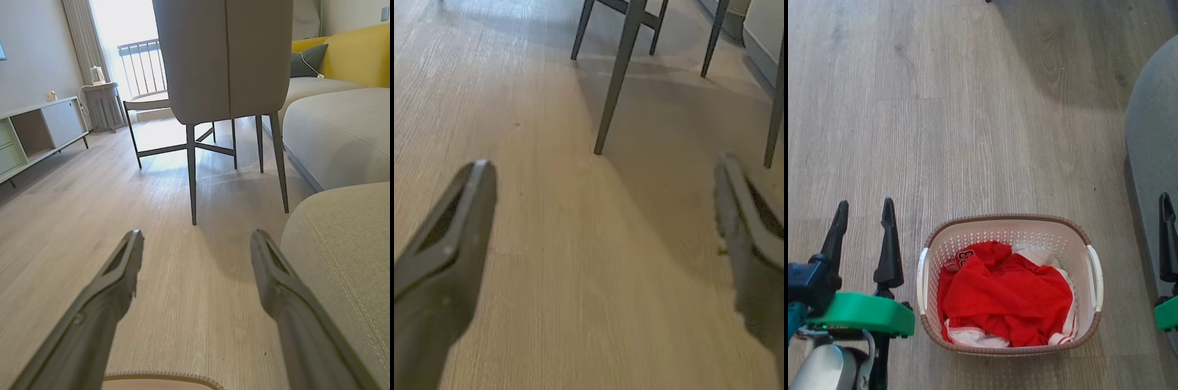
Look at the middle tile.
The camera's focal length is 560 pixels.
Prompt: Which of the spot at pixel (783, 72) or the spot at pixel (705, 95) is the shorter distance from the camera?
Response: The spot at pixel (783, 72)

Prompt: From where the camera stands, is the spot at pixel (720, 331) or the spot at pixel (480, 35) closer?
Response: The spot at pixel (720, 331)

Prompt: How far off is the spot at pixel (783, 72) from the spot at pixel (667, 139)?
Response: 0.3 metres

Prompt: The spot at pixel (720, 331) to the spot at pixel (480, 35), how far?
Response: 1.1 metres

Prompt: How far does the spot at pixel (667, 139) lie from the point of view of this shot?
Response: 1.2 metres

